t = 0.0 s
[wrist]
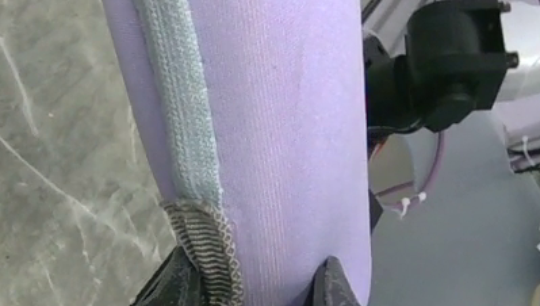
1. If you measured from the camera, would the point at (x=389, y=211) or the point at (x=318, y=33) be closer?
the point at (x=318, y=33)
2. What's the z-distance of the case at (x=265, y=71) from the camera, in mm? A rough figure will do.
111 mm
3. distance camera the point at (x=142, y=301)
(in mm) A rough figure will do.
109 mm
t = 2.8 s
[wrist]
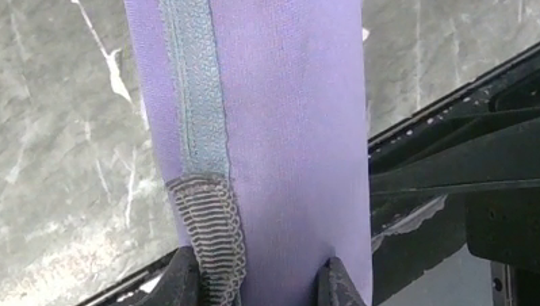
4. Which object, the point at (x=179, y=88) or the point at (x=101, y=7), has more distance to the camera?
the point at (x=101, y=7)
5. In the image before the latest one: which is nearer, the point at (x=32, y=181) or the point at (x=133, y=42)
the point at (x=133, y=42)
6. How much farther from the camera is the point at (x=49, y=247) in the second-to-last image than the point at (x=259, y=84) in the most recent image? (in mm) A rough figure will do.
195 mm
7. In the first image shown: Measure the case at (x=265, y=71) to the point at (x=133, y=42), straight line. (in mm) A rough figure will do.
25 mm
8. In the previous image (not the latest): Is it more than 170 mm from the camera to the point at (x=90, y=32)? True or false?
true
